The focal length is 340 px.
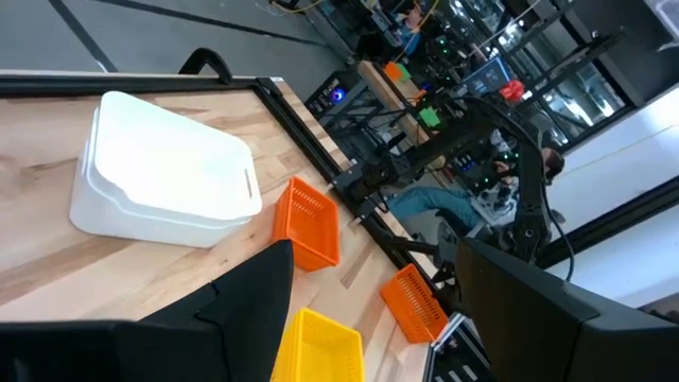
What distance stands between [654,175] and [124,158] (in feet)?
18.81

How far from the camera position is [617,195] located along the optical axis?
447.2 centimetres

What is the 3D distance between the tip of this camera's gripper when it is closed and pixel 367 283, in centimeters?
64.4

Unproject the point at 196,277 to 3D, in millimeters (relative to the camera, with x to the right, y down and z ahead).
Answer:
(-193, 110, 452)

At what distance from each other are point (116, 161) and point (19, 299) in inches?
5.92

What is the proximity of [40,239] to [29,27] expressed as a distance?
5.562 feet

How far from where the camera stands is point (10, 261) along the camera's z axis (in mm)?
323

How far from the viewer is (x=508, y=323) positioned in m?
0.08

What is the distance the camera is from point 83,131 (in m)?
0.45

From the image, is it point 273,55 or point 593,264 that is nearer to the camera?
point 273,55

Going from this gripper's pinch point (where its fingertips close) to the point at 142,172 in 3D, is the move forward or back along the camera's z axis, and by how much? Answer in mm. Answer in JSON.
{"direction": "forward", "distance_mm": 241}

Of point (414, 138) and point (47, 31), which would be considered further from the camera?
point (414, 138)

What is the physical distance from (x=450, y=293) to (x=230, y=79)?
2.188ft

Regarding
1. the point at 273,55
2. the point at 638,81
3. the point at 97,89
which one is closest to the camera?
the point at 97,89

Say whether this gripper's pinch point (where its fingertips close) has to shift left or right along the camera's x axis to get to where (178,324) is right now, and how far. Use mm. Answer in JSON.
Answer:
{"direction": "left", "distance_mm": 38}

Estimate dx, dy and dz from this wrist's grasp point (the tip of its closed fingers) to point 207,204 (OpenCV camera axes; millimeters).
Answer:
(-165, -8, 282)

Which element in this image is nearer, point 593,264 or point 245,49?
point 245,49

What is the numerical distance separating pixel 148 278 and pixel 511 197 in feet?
8.36

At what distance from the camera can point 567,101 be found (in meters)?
4.64

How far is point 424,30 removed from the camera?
4.31 metres

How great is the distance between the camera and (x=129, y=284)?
1.271 feet

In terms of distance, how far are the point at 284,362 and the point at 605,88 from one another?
18.322 ft

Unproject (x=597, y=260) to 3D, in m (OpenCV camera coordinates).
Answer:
(3.464, 0.896, 4.621)

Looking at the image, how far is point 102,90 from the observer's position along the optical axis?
0.50 metres

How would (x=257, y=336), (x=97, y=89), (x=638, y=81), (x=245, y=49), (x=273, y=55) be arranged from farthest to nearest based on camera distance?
(x=638, y=81), (x=273, y=55), (x=245, y=49), (x=97, y=89), (x=257, y=336)

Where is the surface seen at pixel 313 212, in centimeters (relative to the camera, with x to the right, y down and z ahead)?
(-5.7, 3.5, 66.0)

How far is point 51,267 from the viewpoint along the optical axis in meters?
0.34
